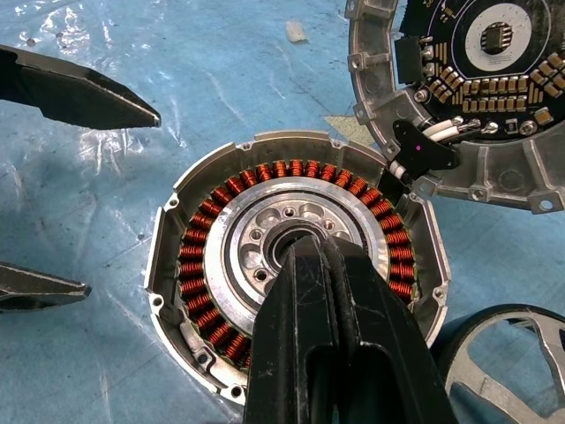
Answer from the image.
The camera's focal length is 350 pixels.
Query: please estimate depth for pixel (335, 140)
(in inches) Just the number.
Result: 5.1
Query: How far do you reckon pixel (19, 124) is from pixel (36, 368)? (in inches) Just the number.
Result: 5.0
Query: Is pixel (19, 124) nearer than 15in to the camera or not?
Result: Yes.
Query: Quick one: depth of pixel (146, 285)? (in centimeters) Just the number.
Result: 10.1
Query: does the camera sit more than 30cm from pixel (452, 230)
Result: No.
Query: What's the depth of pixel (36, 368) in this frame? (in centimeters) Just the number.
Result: 12.0
